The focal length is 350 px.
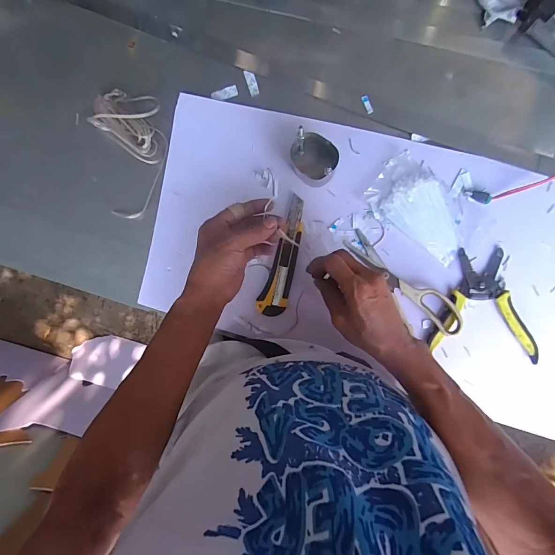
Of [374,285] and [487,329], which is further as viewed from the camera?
[487,329]

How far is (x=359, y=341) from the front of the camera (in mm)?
382

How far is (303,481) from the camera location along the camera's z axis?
24.0 cm

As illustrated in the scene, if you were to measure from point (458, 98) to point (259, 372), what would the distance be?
450 millimetres

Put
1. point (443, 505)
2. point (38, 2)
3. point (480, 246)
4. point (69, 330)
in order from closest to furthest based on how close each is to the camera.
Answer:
point (443, 505) → point (480, 246) → point (38, 2) → point (69, 330)

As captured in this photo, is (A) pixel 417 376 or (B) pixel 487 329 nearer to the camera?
(A) pixel 417 376

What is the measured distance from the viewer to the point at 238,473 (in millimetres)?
270

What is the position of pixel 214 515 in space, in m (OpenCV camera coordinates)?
(-0.043, 0.164, 0.243)

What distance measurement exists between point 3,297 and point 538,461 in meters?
2.098

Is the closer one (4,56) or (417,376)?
(417,376)

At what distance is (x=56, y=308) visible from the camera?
1386mm

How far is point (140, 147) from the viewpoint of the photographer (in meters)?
0.522

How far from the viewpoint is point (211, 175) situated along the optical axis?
0.520m

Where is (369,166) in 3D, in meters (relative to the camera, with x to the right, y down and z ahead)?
(0.129, -0.156, 0.496)

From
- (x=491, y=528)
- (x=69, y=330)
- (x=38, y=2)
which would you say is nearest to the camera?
(x=491, y=528)

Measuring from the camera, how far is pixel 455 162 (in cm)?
49.0

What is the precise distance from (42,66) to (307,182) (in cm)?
42.3

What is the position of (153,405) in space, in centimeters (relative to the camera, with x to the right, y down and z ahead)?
(-12.8, 13.1, 36.2)

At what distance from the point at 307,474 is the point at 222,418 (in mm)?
102

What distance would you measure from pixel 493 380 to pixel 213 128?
0.530m

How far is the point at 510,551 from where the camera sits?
318mm

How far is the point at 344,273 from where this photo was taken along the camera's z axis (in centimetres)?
38.0

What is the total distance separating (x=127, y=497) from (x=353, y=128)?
0.513m
